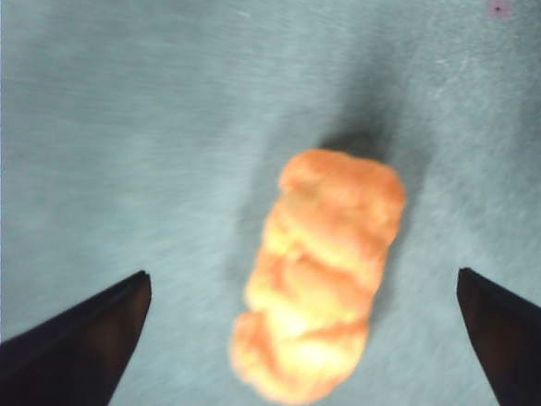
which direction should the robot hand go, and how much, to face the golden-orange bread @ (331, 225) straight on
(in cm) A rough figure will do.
1 centimeter to the right, 0 centimeters up
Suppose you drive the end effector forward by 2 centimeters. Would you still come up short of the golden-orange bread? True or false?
True
